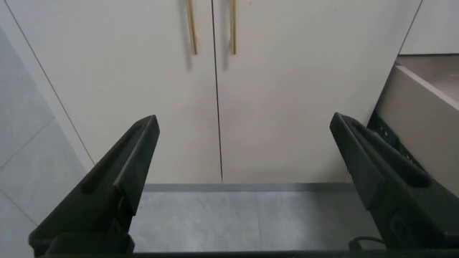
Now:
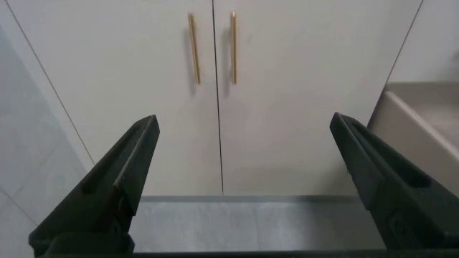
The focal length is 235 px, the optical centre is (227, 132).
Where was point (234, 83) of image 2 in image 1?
[233, 54]
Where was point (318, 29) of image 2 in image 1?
out of view
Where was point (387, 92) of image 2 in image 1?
[399, 67]
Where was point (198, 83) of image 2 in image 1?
[194, 54]
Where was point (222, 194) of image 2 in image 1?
[222, 182]
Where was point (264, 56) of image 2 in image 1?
[266, 24]
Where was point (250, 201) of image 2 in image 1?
[251, 191]
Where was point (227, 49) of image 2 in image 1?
[226, 16]
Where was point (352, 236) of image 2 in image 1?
[358, 226]
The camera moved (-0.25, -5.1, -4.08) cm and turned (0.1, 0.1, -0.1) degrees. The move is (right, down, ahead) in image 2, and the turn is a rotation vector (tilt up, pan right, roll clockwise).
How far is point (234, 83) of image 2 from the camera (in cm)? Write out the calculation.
Match in image 1: (233, 54)
Lens distortion: small
Corrected for the turn = (233, 54) rotated by (-0.1, -0.1, 0.1) degrees = (233, 54)
Shift in y = 54 - 83 = -29 px
Pixels from centre = 54 - 132 = -78 px
Depth = (focal length * move down - pixels from centre * move ahead) / shift = (235 * (-5.1) - (-78) * (-4.08)) / (-29) = (-1198.5 - 318.24) / (-29) = -1516.74 / (-29) = 52.3 cm
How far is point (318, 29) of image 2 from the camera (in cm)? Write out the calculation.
Match in image 1: out of view, so can't triangulate
Depth ~ 46.5 cm
